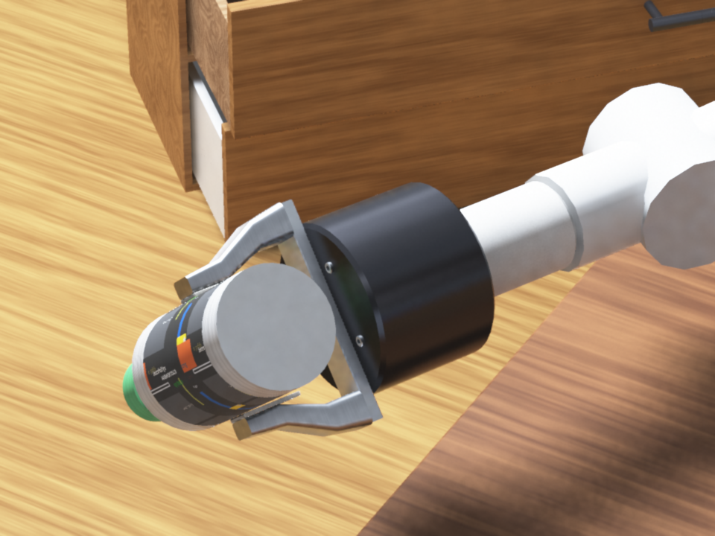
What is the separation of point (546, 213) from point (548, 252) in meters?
0.018

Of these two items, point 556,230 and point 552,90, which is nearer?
point 556,230

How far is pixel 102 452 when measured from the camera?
2.349 m

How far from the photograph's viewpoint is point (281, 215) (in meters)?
1.300

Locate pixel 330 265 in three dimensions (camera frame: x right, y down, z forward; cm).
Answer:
(-1.2, -0.1, 129.4)

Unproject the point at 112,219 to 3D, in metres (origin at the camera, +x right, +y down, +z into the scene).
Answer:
(-0.209, -0.042, 2.593)

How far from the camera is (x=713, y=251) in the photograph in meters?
1.394

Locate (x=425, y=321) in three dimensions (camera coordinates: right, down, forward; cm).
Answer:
(2.9, 2.3, 129.1)

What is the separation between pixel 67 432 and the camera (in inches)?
93.19

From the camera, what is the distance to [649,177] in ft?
4.490

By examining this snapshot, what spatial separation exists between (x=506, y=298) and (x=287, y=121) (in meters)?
0.238

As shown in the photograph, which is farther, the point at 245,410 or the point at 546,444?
the point at 546,444

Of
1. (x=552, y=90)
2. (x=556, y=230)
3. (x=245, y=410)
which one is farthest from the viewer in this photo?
(x=552, y=90)

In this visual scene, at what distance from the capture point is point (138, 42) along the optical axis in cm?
270.3

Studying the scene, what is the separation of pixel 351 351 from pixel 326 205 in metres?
1.248

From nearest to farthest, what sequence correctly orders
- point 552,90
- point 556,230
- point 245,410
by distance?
point 245,410
point 556,230
point 552,90

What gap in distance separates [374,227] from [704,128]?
18.0 centimetres

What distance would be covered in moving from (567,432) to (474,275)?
0.135m

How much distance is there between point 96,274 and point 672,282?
110.0 centimetres

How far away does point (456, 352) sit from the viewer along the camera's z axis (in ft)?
4.319

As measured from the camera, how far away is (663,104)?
1397mm

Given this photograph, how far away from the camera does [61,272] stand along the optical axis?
2532mm

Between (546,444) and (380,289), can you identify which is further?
(546,444)
